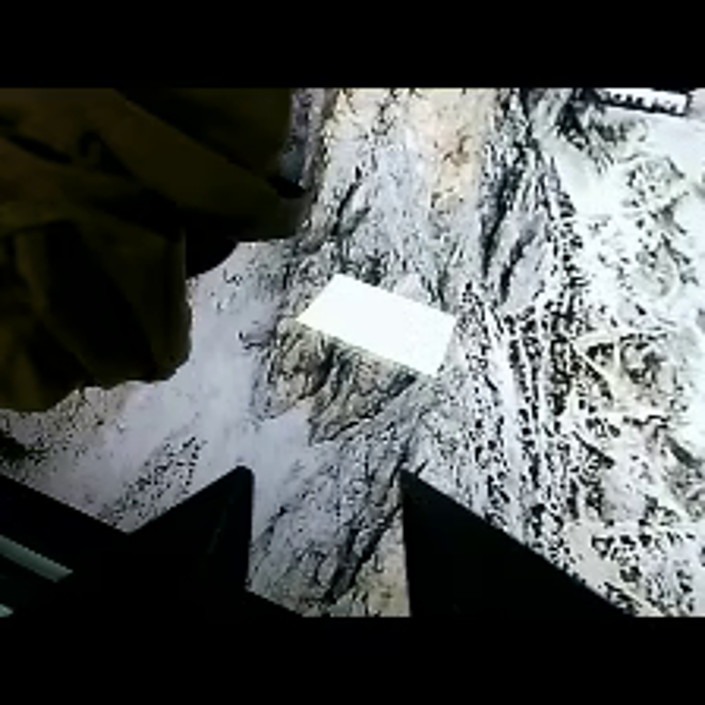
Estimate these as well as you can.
Q1. Estimate depth: the surface at x=376, y=152.
A1. Looks like 13.9 in.

Q2. please estimate depth for the surface at x=291, y=533
A2. About 16.1 in.

Q3. Depth estimate for the surface at x=432, y=341, please.
A3. That's 13.9 in.

Q4. How far is the surface at x=404, y=133 from me, looking through this camera?
A4. That's 13.6 in.

Q5. Estimate the camera's range to the surface at x=410, y=155.
A5. Roughly 13.6 in.

Q6. Using depth, how far is the surface at x=432, y=341 from the surface at x=410, y=155?
A6. 3.5 in

